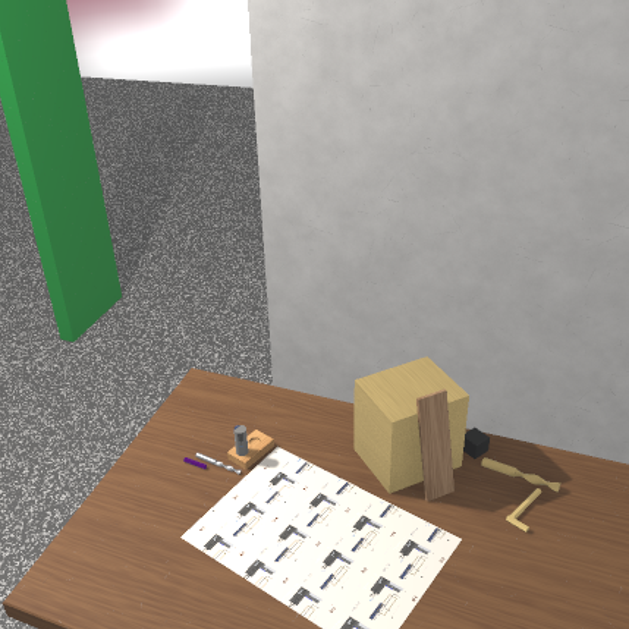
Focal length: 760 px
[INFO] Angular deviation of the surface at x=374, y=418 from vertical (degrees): 0
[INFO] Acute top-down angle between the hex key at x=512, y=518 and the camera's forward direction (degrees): 44
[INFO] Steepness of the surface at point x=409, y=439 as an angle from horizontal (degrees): 90
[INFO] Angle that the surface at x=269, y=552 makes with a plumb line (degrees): 90
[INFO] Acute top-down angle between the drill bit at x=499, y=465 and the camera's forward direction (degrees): 61
